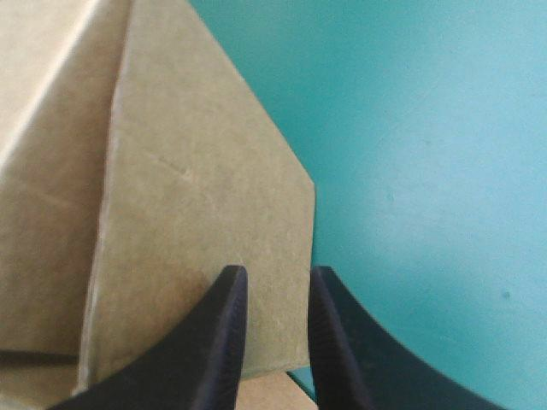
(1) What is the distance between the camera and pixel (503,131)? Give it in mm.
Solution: Around 230 millimeters.
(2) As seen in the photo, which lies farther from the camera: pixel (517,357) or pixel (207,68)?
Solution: The more distant is pixel (517,357).
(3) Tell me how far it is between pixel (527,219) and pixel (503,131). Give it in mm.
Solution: That's roughly 48 millimeters.
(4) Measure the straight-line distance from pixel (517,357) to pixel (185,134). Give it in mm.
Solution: Approximately 199 millimeters.
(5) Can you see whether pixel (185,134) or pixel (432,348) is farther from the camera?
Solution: That would be pixel (432,348).
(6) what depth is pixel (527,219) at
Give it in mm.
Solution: The depth is 219 millimeters.
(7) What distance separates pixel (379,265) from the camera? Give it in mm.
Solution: I'd say 238 millimeters.
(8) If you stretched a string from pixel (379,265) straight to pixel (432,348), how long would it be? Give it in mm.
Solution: Around 50 millimeters, point to point.
